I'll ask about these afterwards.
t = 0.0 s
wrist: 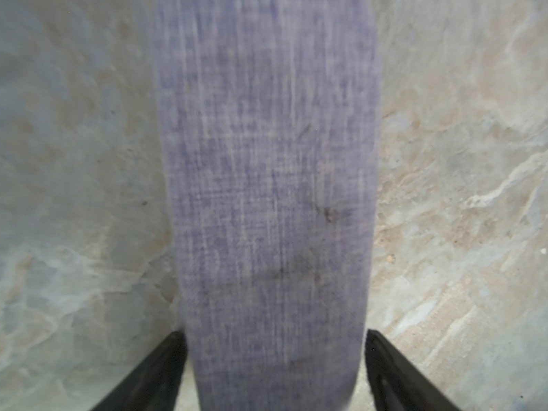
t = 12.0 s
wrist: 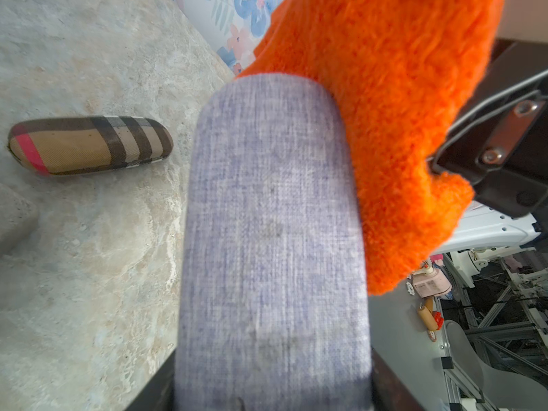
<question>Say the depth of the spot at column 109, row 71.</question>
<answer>The spot at column 109, row 71 sits about 0.355 meters away.</answer>
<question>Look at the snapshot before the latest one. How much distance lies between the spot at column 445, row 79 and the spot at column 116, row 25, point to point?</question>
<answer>approx 0.132 meters</answer>
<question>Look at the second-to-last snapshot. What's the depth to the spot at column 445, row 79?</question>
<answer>About 0.108 meters from the camera.</answer>
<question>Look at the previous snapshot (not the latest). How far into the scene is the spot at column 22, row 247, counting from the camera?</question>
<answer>Roughly 0.071 meters.</answer>
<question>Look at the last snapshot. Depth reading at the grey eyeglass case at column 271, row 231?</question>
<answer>Roughly 0.069 meters.</answer>
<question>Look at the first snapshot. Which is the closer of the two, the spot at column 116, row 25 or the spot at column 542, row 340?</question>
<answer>The spot at column 116, row 25 is in front.</answer>
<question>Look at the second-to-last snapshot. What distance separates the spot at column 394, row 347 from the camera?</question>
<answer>Maybe 0.078 meters.</answer>
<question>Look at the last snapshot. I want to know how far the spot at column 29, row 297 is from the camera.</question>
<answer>About 0.198 meters.</answer>
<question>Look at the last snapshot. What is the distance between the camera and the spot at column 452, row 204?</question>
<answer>About 0.068 meters.</answer>
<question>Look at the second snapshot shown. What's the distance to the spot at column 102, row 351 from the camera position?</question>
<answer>About 0.211 meters.</answer>
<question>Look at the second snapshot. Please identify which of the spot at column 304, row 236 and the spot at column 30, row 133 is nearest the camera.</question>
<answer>The spot at column 304, row 236 is closer.</answer>
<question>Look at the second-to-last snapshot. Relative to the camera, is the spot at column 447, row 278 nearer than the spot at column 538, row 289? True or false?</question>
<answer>True.</answer>
